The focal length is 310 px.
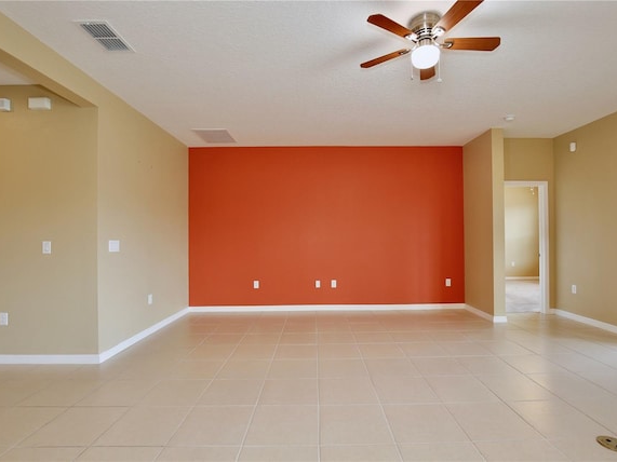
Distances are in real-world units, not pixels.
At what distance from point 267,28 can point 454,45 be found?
1.36 meters

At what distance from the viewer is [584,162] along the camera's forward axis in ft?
14.3

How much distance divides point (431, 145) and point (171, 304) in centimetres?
500

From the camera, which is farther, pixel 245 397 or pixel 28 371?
pixel 28 371

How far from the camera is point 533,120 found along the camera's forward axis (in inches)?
162

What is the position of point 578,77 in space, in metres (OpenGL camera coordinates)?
(2.67, 1.52, -2.96)

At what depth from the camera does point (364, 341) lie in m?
3.69

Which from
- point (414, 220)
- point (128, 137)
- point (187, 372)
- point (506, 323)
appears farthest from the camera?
point (414, 220)

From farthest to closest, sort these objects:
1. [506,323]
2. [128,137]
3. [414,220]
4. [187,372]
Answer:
1. [414,220]
2. [506,323]
3. [128,137]
4. [187,372]

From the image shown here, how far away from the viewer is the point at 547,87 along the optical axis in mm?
3187

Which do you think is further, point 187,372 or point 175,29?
point 187,372

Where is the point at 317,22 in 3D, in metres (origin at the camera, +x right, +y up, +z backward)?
(0.07, 1.52, -2.23)

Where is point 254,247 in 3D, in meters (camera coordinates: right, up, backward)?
(-0.93, -0.29, -5.34)

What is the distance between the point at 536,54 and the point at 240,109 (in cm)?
302

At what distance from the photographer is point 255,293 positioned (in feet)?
17.5

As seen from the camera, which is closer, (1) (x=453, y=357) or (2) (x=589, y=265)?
(1) (x=453, y=357)

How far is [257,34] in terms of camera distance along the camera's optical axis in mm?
2355

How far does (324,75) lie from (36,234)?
3.29 m

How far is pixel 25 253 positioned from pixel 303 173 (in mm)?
3720

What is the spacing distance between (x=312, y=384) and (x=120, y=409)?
146cm

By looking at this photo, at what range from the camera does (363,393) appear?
8.02ft

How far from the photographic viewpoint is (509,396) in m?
2.34

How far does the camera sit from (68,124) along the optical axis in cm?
318
